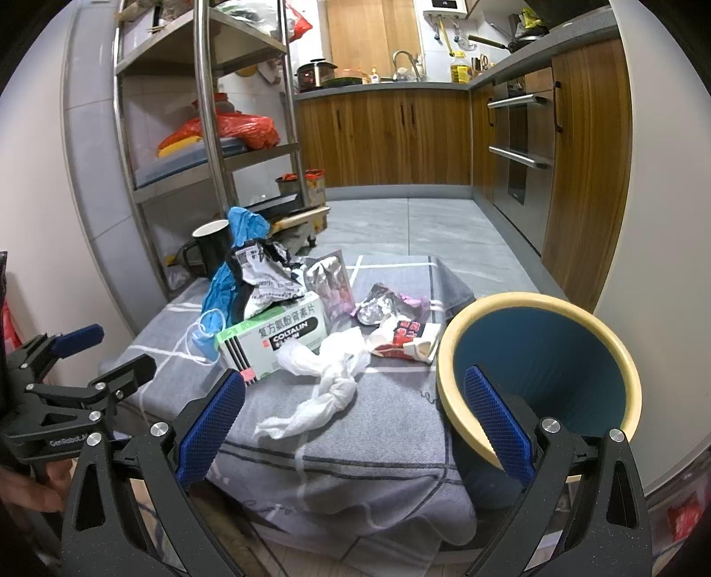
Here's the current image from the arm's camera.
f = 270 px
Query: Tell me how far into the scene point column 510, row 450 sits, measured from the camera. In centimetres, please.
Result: 6.5 cm
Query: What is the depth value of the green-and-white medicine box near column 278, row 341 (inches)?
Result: 11.8 in
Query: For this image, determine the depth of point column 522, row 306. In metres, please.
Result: 0.324 m
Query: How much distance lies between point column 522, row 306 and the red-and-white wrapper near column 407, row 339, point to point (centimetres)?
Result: 17.7 cm
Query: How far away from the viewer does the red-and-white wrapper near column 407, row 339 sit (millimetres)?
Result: 294 mm
